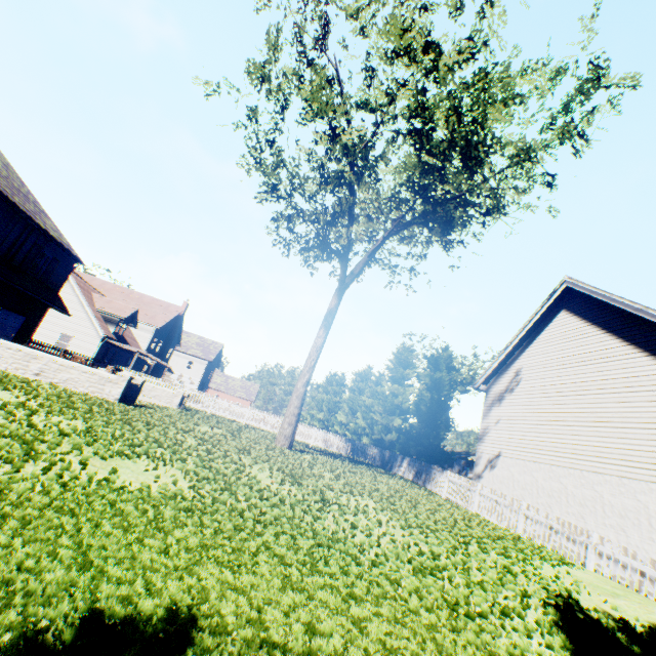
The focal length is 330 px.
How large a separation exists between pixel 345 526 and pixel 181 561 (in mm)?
3176

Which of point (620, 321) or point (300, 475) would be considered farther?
point (620, 321)

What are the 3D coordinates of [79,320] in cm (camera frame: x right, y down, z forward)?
(-2138, -66, 2822)

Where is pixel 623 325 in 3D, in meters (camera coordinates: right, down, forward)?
(10.46, -0.09, 11.60)

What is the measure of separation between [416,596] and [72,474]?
4637 millimetres

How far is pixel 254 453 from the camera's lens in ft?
31.0

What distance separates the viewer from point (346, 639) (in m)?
2.96

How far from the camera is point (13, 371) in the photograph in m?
10.9

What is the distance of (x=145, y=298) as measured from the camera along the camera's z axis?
1706 inches

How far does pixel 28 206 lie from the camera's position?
17.5 m

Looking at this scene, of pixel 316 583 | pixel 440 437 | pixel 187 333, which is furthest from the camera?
pixel 187 333

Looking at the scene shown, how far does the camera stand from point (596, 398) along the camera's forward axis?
11.7 metres

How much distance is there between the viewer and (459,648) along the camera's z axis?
3.25 m

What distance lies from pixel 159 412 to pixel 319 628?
37.1 ft

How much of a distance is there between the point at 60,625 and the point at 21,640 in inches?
8.7

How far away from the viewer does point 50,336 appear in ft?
90.1

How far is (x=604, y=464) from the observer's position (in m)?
10.6

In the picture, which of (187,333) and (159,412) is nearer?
(159,412)

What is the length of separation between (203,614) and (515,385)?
1643cm

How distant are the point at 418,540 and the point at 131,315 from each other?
32.7 meters

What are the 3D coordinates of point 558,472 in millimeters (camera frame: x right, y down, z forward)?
(8485, 5310, 12094)

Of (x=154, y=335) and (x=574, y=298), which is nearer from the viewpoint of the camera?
(x=574, y=298)

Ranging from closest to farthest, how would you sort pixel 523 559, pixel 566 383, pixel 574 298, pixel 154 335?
pixel 523 559 → pixel 566 383 → pixel 574 298 → pixel 154 335
